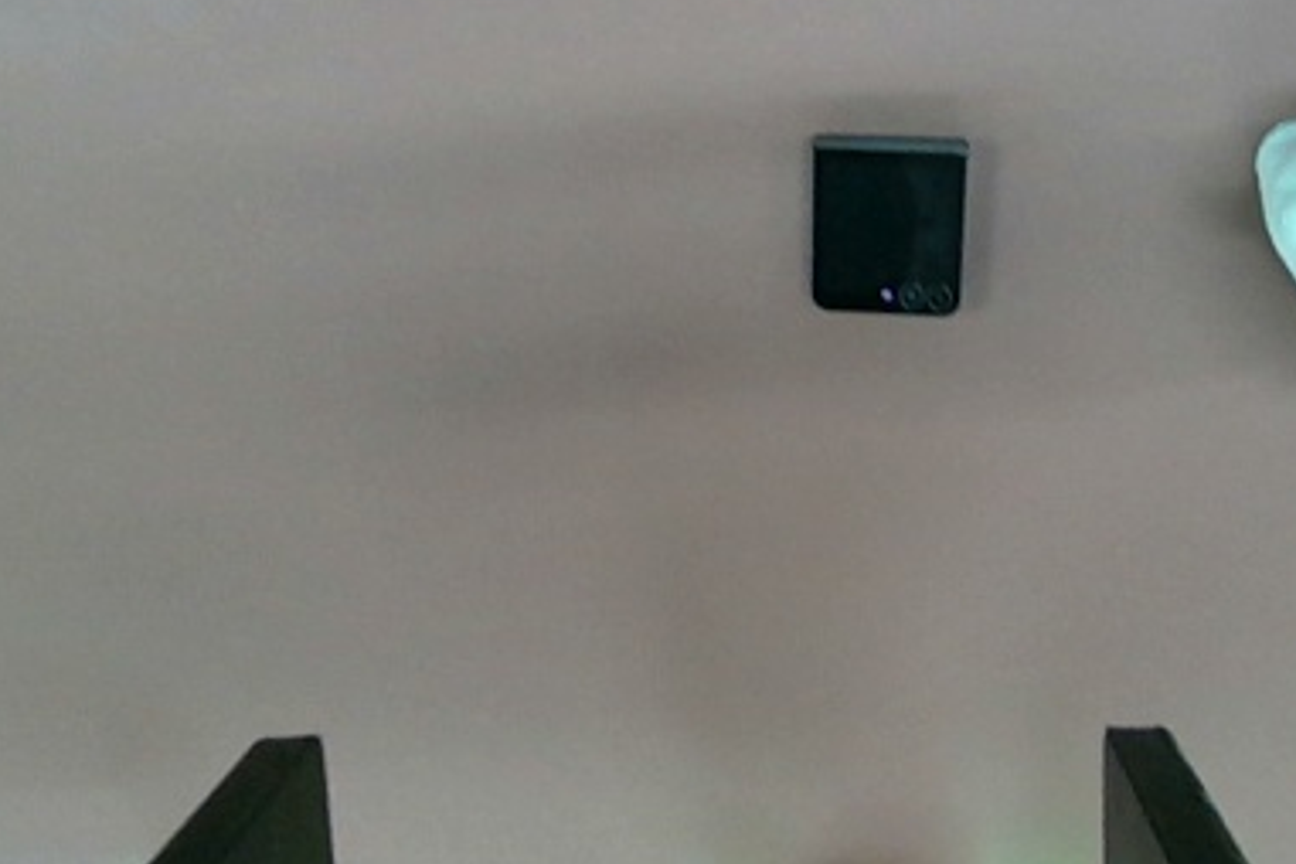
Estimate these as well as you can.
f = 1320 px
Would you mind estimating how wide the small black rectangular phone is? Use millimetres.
70 mm
